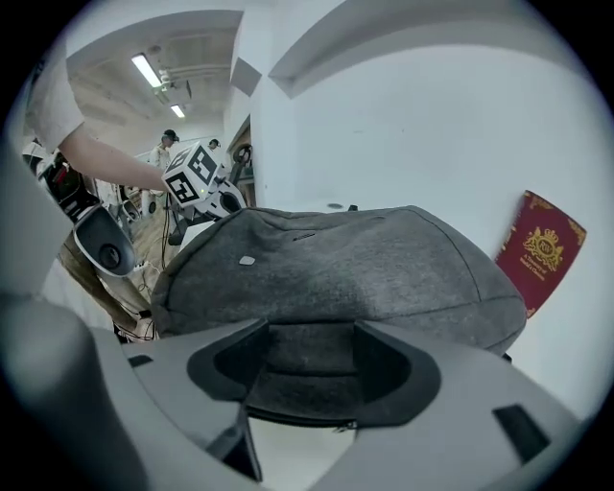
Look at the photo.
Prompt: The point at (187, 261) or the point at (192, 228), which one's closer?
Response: point at (187, 261)

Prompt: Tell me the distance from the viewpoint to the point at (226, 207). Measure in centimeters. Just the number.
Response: 29.5

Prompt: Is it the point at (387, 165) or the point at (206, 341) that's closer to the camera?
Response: point at (206, 341)

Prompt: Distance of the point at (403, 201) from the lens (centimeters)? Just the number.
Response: 39.5

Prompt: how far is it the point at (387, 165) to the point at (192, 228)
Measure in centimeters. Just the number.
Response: 64.6

